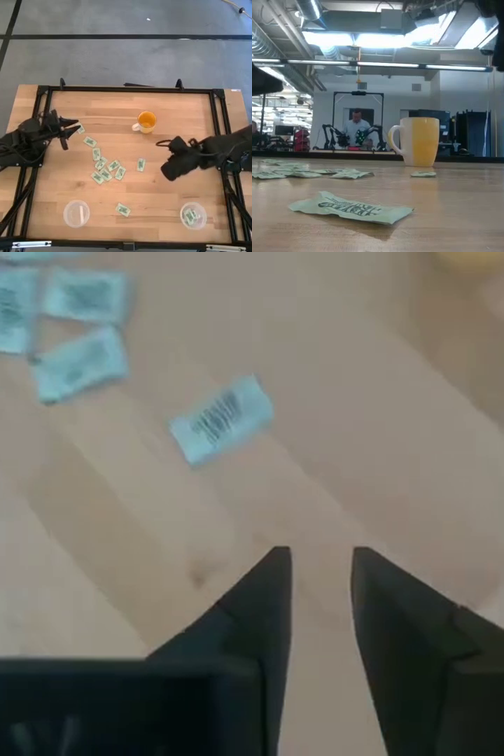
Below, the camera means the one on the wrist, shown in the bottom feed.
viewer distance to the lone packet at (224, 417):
275 millimeters.
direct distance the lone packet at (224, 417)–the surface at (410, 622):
222 millimeters.
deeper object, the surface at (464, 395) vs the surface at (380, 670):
The surface at (464, 395).
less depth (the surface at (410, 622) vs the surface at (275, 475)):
The surface at (410, 622).
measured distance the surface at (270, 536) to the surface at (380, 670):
181 millimeters.
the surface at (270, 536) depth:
263 millimeters.
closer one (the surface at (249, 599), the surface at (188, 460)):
The surface at (249, 599).
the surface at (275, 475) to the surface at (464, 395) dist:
116 millimeters.
